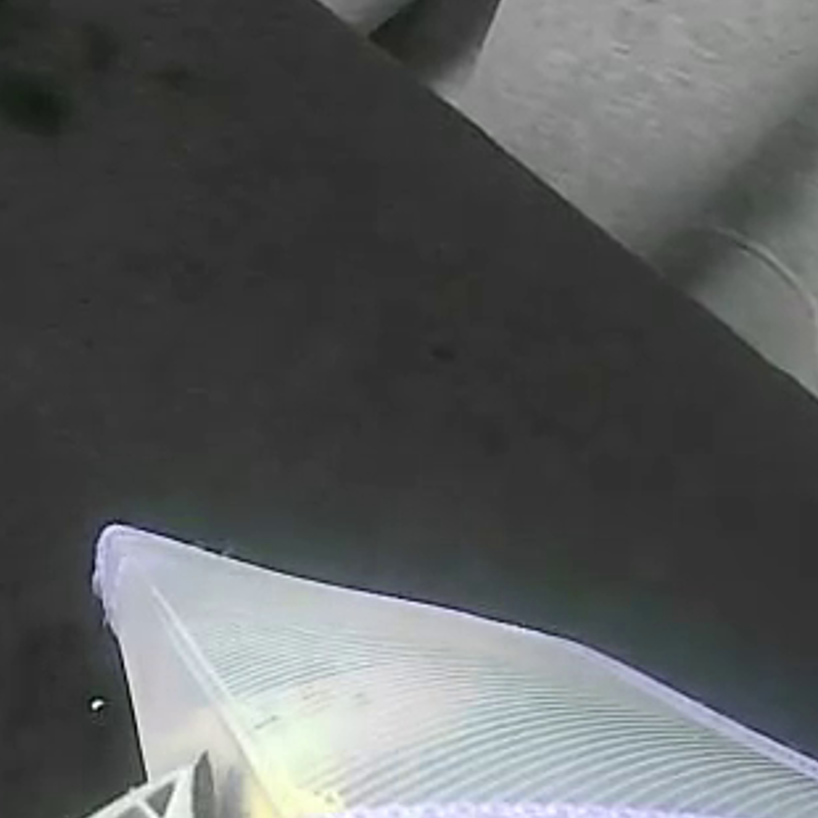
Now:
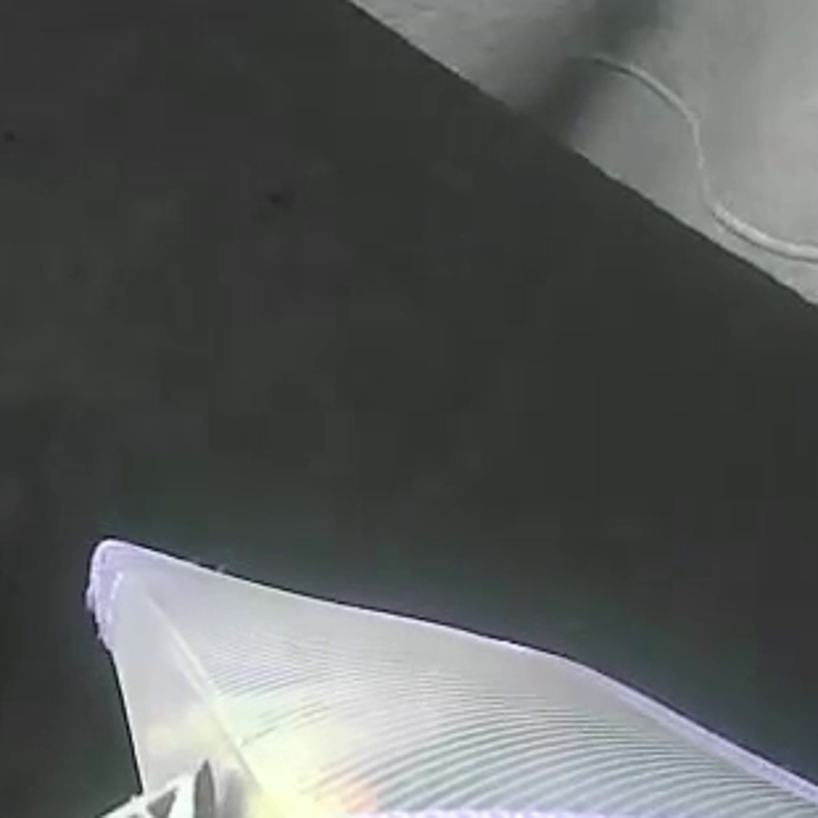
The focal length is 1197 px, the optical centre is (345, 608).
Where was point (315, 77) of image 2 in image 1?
[482, 242]
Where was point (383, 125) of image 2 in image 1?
[544, 293]
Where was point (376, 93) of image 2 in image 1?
[539, 262]
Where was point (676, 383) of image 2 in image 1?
[814, 574]
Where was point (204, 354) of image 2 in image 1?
[353, 496]
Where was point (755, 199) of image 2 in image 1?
out of view
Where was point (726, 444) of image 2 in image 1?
out of view
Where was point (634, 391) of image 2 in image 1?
[772, 577]
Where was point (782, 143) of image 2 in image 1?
out of view
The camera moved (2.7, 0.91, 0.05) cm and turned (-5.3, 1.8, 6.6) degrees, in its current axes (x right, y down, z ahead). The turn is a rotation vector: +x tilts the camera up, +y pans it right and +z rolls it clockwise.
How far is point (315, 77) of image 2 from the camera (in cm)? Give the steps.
Same point in image 1: (482, 242)
Lens distortion: small
Without the rotation = (482, 242) rotated by (5.3, -1.8, -6.6) degrees = (397, 107)
Shift in x = 397 - 315 = 82 px
Pixels from centre = 397 - 345 = 52 px
Depth = (focal length * move right - pixels from centre * move ahead) / shift = (1197 * 2.7 - 52 * 0.05) / 82 = (3231.9 - 2.6) / 82 = 3229.3 / 82 = 39.4 cm
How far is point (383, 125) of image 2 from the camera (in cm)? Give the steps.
Same point in image 1: (544, 293)
Lens distortion: small
Without the rotation = (544, 293) rotated by (5.3, -1.8, -6.6) degrees = (466, 154)
Shift in x = 466 - 383 = 83 px
Pixels from centre = 466 - 345 = 121 px
Depth = (focal length * move right - pixels from centre * move ahead) / shift = (1197 * 2.7 - 121 * 0.05) / 83 = (3231.9 - 6.05) / 83 = 3225.85 / 83 = 38.9 cm
